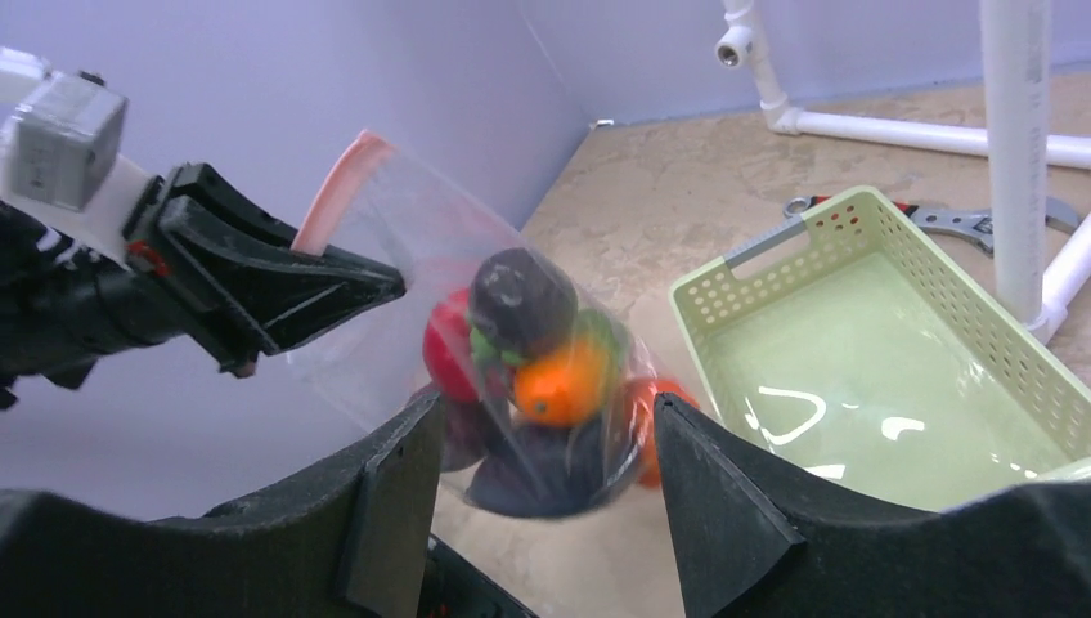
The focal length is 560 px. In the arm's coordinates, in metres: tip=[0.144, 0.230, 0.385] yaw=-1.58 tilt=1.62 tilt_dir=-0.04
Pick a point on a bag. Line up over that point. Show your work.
Bag: pixel (498, 341)
Where the gripper would land: below the picture
Gap right in the picture ≈ -0.086 m
Gap up in the picture ≈ 0.136 m
Picture right, in the arm's axes = (cos(yaw), sin(yaw)) = (cos(-1.58), sin(-1.58)) = (-0.009, -1.000)
Picture up, in the arm's axes = (-sin(yaw), cos(yaw)) = (1.000, -0.009)
Move = gap right * picture right + gap up * picture up = -0.086 * (-0.009, -1.000) + 0.136 * (1.000, -0.009) = (0.137, 0.085) m
Goal = tip + move = (0.144, 0.230) + (0.137, 0.085) = (0.281, 0.315) m
Length of the move = sqrt(0.137^2 + 0.085^2) = 0.161 m
Lined up already (within 0.02 m)? 0.161 >= 0.02, so no
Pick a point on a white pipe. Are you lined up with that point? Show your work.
White pipe: pixel (1017, 48)
Where the gripper would land: below the picture
Gap right in the picture ≈ 0.204 m
Gap up in the picture ≈ 0.187 m
Picture right, in the arm's axes = (cos(yaw), sin(yaw)) = (cos(-1.58), sin(-1.58)) = (-0.009, -1.000)
Picture up, in the arm's axes = (-sin(yaw), cos(yaw)) = (1.000, -0.009)
Move = gap right * picture right + gap up * picture up = 0.204 * (-0.009, -1.000) + 0.187 * (1.000, -0.009) = (0.185, -0.206) m
Goal = tip + move = (0.144, 0.230) + (0.185, -0.206) = (0.329, 0.024) m
Length of the move = sqrt(0.185^2 + (-0.206)^2) = 0.277 m
Lined up (within 0.02 m)? 0.277 >= 0.02, so no
